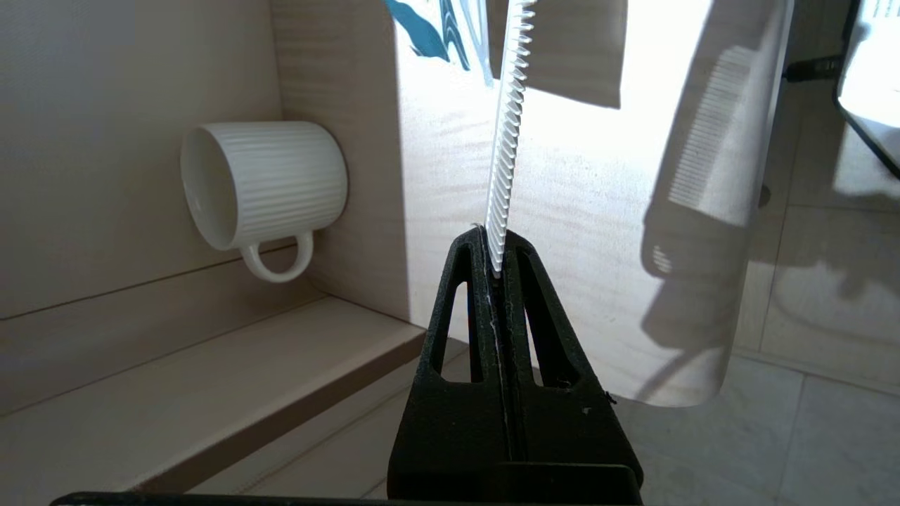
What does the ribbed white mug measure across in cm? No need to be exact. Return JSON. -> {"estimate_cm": 12}
